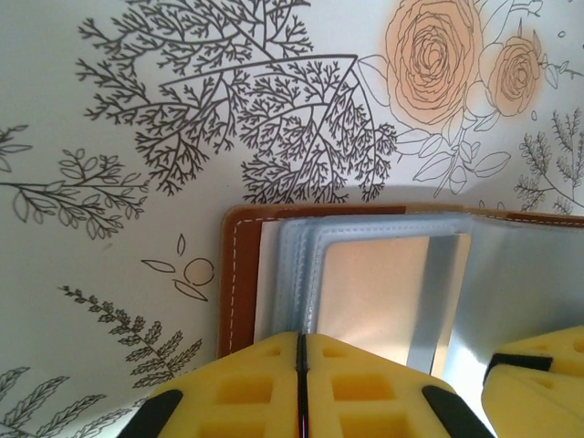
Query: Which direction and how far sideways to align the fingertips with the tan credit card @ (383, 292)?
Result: right by 23 mm
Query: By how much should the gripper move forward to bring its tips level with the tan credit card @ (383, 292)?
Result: 13 mm
